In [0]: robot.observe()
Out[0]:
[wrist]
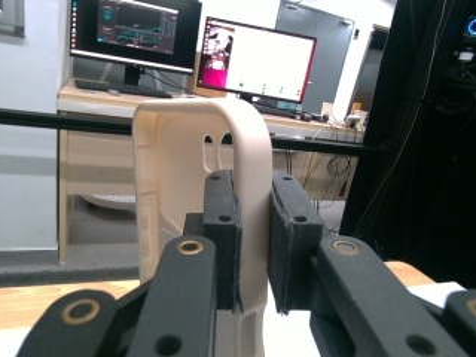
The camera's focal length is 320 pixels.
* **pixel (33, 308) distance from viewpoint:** 0.39 m
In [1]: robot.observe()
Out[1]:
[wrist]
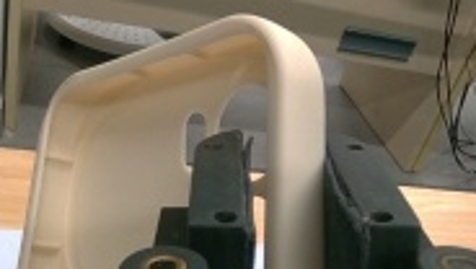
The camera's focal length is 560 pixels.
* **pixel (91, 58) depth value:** 1.82 m
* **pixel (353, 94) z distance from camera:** 2.11 m
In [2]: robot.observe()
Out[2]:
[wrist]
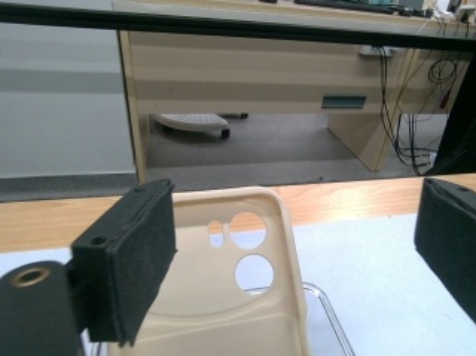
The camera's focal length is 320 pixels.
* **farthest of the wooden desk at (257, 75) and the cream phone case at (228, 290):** the wooden desk
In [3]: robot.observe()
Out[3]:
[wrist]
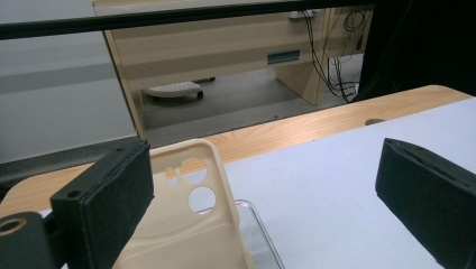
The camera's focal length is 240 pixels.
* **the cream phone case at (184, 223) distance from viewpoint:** 0.16 m
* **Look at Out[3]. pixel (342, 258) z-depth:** 0.21 m
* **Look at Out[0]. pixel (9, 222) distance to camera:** 1.25 m
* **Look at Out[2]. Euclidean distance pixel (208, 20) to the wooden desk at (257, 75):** 0.46 m
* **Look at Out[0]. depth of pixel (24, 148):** 1.18 m
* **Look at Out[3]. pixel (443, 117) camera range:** 0.39 m
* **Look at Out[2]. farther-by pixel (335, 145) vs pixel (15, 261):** 1.63 m
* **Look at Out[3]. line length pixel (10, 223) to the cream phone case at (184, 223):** 0.11 m
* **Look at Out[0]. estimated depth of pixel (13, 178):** 1.20 m
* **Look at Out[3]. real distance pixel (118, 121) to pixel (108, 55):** 0.35 m
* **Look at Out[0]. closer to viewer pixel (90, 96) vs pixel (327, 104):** pixel (90, 96)
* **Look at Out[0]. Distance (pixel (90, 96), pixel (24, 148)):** 0.32 m
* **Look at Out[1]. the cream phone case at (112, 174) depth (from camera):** 0.15 m
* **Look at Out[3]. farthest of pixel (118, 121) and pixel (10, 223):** pixel (118, 121)
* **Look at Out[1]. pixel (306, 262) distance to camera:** 0.09 m
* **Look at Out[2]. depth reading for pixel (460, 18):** 1.38 m
